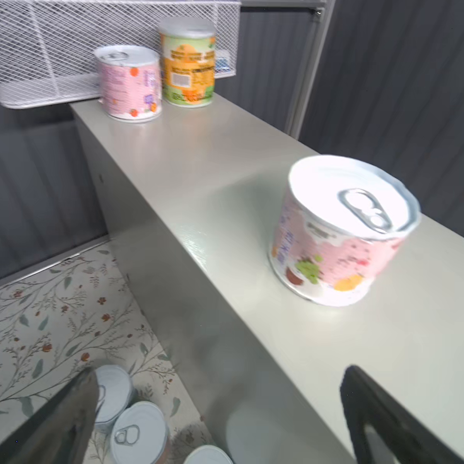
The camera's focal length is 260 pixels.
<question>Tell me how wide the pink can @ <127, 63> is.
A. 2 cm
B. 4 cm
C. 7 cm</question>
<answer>C</answer>
